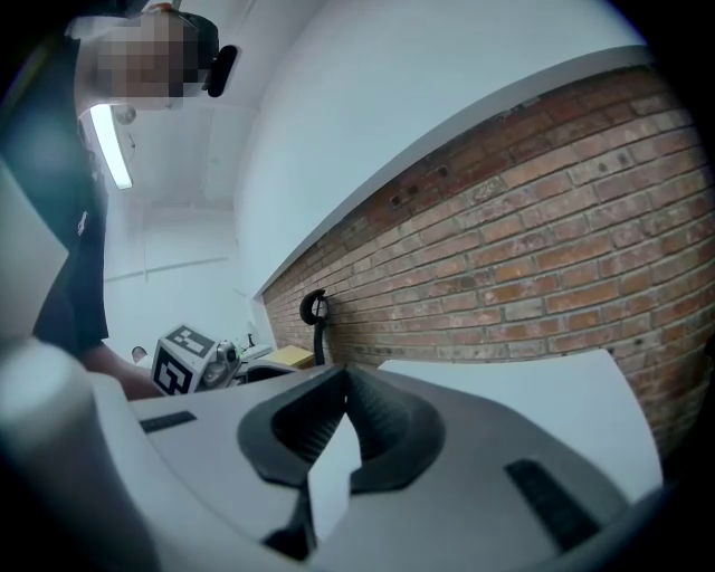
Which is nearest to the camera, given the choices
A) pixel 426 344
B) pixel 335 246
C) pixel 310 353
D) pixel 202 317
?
pixel 426 344

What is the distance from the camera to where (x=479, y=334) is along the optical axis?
17.48 inches

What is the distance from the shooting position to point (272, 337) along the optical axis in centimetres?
213.6

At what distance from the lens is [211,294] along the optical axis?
184.1 centimetres

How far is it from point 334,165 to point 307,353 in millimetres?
1253

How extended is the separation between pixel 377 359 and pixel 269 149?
1.547 m

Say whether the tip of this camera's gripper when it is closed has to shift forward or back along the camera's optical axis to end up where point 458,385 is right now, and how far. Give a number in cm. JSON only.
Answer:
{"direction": "forward", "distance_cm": 29.4}

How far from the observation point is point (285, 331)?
169.9 cm

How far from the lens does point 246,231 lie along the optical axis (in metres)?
1.687

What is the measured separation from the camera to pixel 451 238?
0.464m

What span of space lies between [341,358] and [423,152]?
1.077 meters

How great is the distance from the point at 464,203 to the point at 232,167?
2.536 meters

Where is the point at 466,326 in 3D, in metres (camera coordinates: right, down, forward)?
(0.349, 0.132, 0.474)

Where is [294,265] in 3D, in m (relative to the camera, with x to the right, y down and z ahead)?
(-0.470, -0.151, 1.237)

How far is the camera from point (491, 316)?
0.416 meters

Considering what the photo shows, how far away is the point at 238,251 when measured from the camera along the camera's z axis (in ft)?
7.080

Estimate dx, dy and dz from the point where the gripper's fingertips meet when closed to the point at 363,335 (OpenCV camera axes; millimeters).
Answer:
(43, 200, 717)

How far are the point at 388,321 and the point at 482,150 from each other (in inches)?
26.75

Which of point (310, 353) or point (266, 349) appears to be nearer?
point (310, 353)

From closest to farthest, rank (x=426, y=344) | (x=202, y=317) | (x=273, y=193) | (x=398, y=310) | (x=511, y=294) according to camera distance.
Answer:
(x=511, y=294)
(x=426, y=344)
(x=398, y=310)
(x=273, y=193)
(x=202, y=317)

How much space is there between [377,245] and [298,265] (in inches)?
28.18

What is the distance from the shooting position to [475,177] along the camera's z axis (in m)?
0.371

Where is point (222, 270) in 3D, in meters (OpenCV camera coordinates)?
(-1.843, -0.197, 1.985)

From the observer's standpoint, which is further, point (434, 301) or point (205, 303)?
point (205, 303)

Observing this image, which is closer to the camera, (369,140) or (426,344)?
(369,140)

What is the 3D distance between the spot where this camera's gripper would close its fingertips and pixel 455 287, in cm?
49.3

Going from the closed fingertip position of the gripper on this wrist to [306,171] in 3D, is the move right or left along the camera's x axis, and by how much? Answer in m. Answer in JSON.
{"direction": "left", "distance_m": 0.226}
